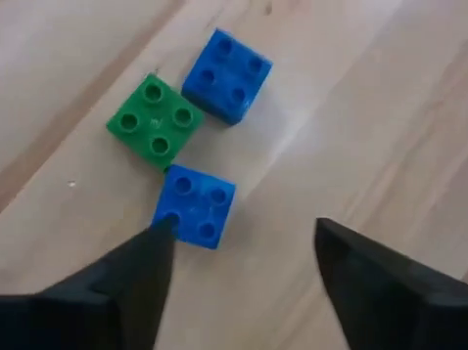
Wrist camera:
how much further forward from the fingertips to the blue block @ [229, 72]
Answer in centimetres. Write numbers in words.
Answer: five centimetres
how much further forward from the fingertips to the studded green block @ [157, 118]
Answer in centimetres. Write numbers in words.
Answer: four centimetres
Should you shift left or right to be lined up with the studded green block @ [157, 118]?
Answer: left
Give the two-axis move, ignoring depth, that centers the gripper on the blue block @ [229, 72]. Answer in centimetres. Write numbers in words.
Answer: left: one centimetre, up: five centimetres
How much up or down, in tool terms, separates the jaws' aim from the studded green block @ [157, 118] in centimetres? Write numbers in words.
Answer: up: three centimetres
